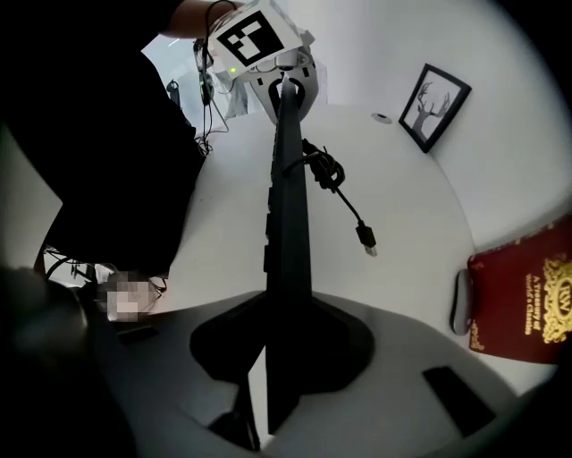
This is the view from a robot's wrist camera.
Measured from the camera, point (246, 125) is 35.9 centimeters away.
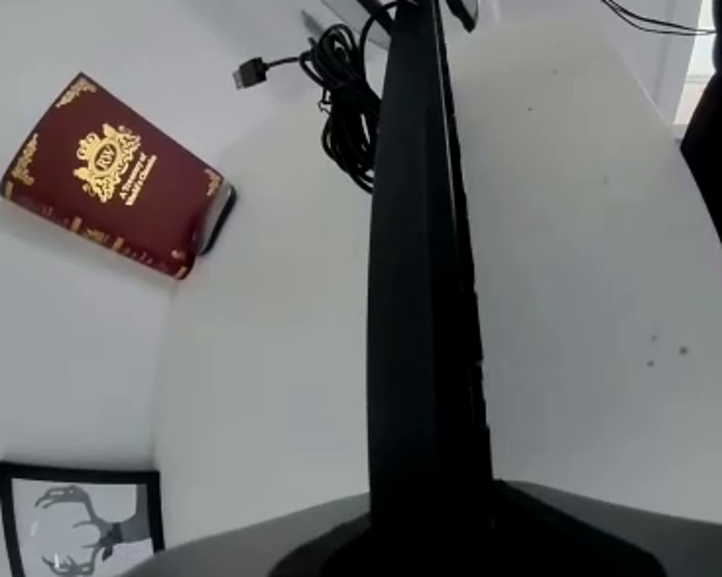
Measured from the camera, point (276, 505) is 21.5 centimeters away.
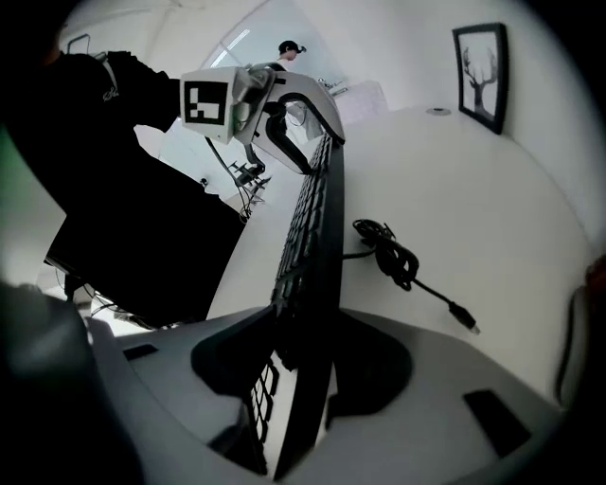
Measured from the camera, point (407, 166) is 17.6 centimeters away.
